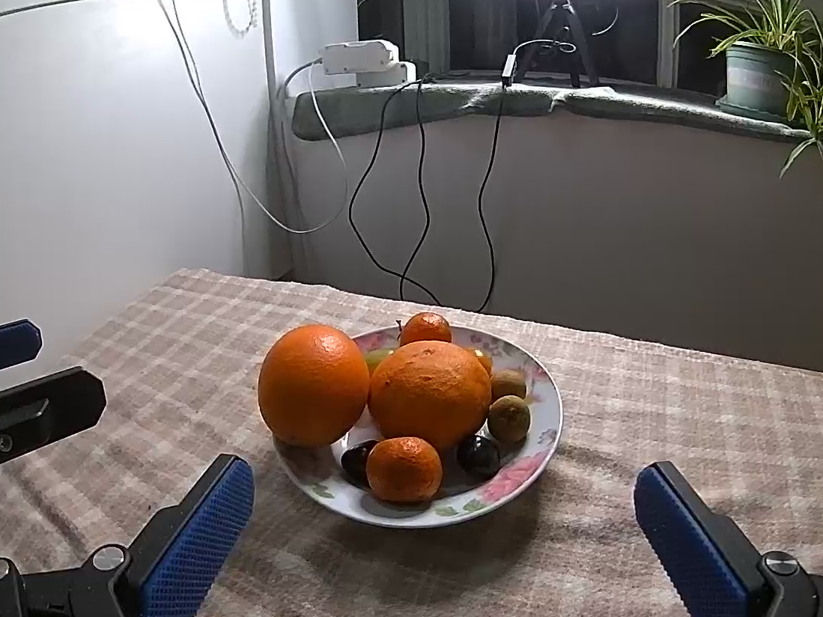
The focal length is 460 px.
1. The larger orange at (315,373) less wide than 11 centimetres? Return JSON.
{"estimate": true}
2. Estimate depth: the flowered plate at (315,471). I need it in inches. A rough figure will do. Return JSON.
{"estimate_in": 10}
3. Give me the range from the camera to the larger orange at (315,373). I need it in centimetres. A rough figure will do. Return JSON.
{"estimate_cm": 23}
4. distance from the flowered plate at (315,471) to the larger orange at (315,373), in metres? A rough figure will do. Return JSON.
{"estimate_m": 0.06}
